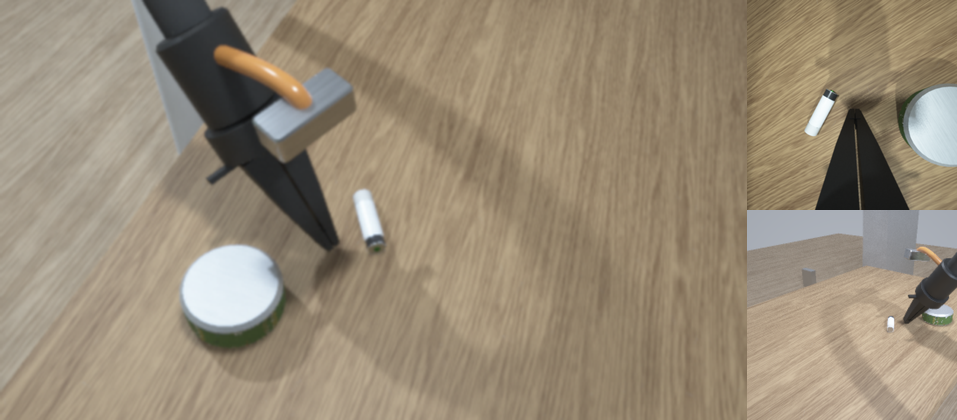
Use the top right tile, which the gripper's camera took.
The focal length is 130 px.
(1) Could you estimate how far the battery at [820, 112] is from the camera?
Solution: About 0.167 meters.
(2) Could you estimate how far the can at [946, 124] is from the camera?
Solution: About 0.129 meters.
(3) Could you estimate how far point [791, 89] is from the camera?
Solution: About 0.193 meters.
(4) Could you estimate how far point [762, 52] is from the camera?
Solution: About 0.202 meters.
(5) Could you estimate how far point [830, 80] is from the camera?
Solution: About 0.184 meters.
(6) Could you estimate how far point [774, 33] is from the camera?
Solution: About 0.199 meters.
